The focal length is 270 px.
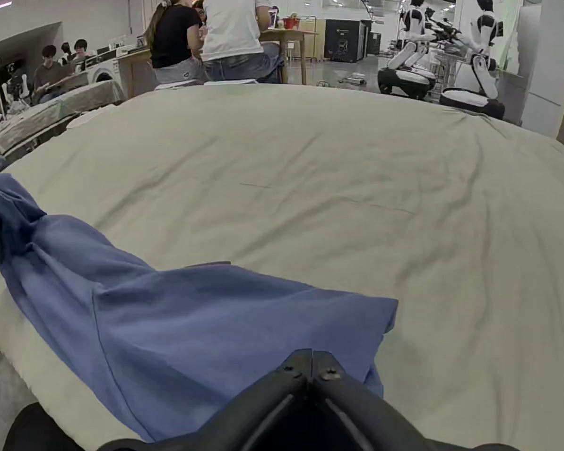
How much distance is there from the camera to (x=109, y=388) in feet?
0.416

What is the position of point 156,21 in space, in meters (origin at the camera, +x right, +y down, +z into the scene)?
(-0.868, -1.322, 1.322)

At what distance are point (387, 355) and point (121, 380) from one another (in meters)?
0.180

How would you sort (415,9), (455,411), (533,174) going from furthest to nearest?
(415,9) > (533,174) > (455,411)

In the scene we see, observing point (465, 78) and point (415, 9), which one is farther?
point (465, 78)

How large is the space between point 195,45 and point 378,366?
1.889 m

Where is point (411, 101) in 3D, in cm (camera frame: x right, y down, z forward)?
(45.4, -45.5, 82.8)

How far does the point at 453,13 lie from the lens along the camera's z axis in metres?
3.635

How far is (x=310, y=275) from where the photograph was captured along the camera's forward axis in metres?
0.235

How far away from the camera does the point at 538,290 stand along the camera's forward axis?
18.9 centimetres

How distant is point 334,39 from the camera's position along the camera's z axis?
19.455 ft

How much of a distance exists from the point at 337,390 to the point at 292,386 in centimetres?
1.5

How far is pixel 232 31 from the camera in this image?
122.1 cm

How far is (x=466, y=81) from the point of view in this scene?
268.7 centimetres

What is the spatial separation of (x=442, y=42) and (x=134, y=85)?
3.552 metres

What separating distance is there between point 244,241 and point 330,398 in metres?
0.216

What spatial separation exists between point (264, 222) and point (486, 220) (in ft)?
0.936

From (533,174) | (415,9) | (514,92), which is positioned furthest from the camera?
(415,9)

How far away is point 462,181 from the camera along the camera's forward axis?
365 millimetres

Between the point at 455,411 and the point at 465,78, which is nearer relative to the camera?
the point at 455,411

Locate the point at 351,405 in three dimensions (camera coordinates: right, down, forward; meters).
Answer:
(0.018, 0.051, 0.063)

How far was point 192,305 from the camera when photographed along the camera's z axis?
0.163 m

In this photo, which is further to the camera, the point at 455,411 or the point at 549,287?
the point at 549,287
